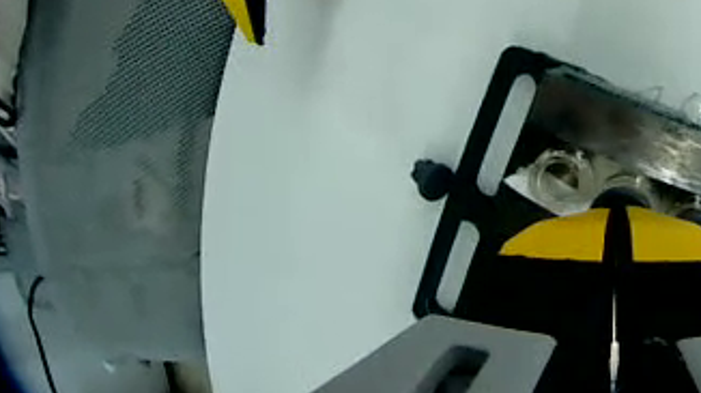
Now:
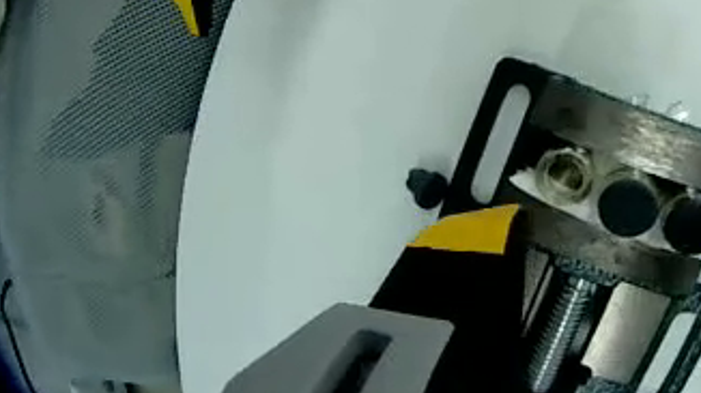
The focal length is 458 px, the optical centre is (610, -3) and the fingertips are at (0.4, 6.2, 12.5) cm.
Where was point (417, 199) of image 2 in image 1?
[422, 191]
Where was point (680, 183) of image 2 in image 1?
[686, 190]
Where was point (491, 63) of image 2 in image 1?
[497, 52]
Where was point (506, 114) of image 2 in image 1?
[512, 105]
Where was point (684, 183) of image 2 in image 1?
[691, 190]
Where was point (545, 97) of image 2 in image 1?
[544, 93]
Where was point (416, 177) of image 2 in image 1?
[421, 168]
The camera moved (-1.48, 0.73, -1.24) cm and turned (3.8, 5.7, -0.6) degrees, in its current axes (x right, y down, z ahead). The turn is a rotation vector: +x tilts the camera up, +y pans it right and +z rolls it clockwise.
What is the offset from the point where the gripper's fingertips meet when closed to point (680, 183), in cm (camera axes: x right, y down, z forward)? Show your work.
Same point in image 1: (686, 190)
Lens distortion: noticeable, but triangulation still works here
Without the rotation = (686, 190) rotated by (-3.8, -5.7, 0.6) degrees = (639, 225)
Parallax in y = 225 - 183 = 42 px
Pixels from centre = 225 - (-3) = 228 px
Depth = (focal length × move down - pixels from centre × move ahead) / parallax = (458 × 0.73 - 228 × (-1.24)) / 42 = (334.34 - (-282.72)) / 42 = 617.06 / 42 = 14.7 cm
Right of the camera ≈ 2.4 cm
Down from the camera ≈ 6.4 cm
From the fingertips = (right, down, depth) - fingertips = (2.4, 6.4, 14.7) - (0.4, 6.2, 12.5) = (2.0, 0.2, 2.2) cm
Would the fingertips close on that exact spot? no
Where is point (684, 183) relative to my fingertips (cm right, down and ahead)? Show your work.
Same point in image 1: (691, 190)
Lens distortion: noticeable, but triangulation still works here
Without the rotation = (691, 190) rotated by (-3.8, -5.7, 0.6) degrees = (644, 225)
Parallax in y = 225 - 183 = 42 px
Pixels from centre = 225 - (-3) = 228 px
Depth = (focal length × move down - pixels from centre × move ahead) / parallax = (458 × 0.73 - 228 × (-1.24)) / 42 = (334.34 - (-282.72)) / 42 = 617.06 / 42 = 14.7 cm
Right of the camera ≈ 2.6 cm
Down from the camera ≈ 6.4 cm
From the fingertips = (right, down, depth) - fingertips = (2.6, 6.4, 14.7) - (0.4, 6.2, 12.5) = (2.2, 0.2, 2.2) cm
Would the fingertips close on that exact spot? no
